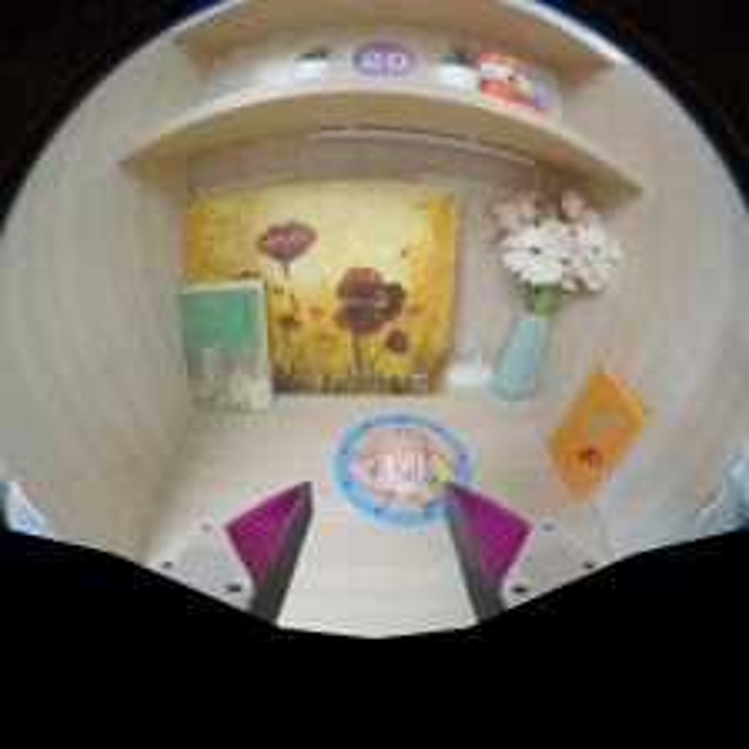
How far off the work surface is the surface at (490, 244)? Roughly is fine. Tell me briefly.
It's 29 centimeters up.
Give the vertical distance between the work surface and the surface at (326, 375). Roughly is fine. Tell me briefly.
Its height is 5 centimeters.
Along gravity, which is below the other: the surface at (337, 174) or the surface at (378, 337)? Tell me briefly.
The surface at (378, 337) is lower.
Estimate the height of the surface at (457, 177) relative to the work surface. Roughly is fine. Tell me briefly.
It's 42 centimeters up.
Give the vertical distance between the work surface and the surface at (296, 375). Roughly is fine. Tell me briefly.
It's 5 centimeters up.
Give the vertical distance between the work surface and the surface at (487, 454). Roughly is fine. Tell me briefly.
Its height is 0 centimeters.
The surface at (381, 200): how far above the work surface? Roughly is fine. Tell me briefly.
It's 36 centimeters up.
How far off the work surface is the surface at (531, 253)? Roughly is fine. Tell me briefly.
It's 32 centimeters up.
